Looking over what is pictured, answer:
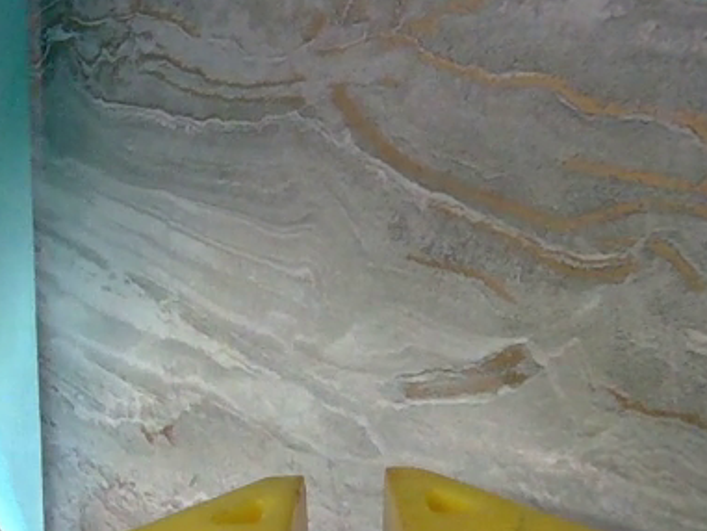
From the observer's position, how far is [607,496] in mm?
103

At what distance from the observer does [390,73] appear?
109 mm

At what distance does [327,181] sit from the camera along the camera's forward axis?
121 millimetres

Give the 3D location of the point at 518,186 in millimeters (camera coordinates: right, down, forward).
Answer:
(23, -11, 101)

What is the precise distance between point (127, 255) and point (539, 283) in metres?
0.093

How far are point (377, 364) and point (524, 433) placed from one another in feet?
0.087

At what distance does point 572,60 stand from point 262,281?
0.068 metres

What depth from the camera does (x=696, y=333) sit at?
3.60 inches

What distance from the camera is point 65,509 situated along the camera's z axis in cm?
19.3

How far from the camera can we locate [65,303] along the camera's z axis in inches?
6.88

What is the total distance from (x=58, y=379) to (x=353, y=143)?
0.111 meters

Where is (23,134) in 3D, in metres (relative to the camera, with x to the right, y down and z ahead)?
(-0.076, -0.030, 0.164)

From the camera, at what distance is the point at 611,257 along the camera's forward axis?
0.096m

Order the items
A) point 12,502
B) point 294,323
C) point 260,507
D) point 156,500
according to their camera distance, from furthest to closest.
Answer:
point 12,502 > point 156,500 > point 294,323 > point 260,507

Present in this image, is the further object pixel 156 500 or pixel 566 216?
pixel 156 500

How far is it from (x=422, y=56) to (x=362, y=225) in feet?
0.094

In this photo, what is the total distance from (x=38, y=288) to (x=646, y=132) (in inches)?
5.88

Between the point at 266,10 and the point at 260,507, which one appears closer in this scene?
the point at 260,507

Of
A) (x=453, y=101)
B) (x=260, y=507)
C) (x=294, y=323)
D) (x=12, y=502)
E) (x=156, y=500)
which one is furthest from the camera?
(x=12, y=502)

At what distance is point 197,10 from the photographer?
0.427 feet

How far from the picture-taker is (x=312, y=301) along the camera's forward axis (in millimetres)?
128

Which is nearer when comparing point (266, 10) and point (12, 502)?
point (266, 10)

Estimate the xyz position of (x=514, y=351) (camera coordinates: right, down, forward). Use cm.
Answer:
(2.3, 1.2, 10.7)
